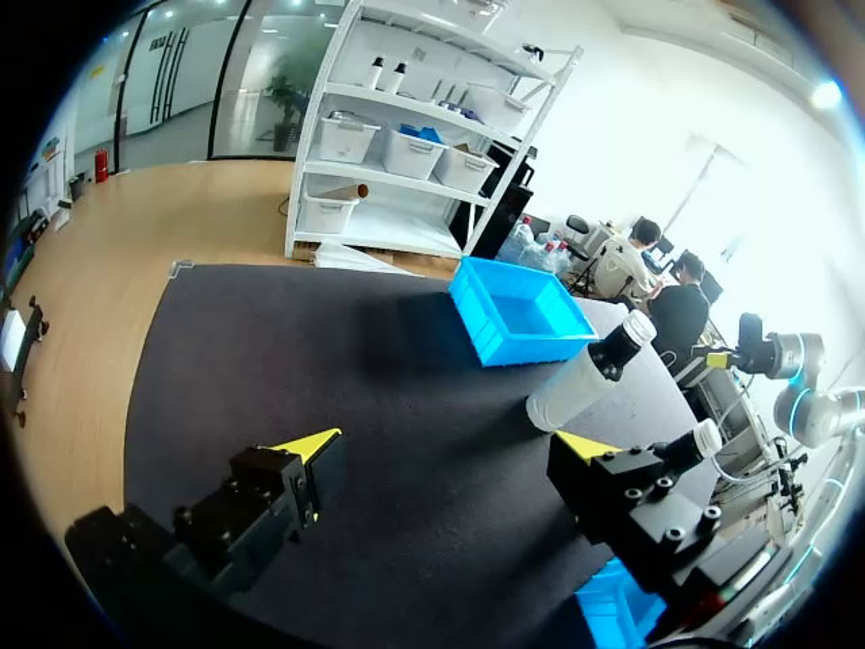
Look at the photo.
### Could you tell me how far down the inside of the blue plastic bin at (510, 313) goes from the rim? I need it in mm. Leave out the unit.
67

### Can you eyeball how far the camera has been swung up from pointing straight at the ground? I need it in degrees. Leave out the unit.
49

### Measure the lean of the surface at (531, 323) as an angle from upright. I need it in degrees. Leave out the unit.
88

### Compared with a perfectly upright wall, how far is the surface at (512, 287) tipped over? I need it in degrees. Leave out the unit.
5

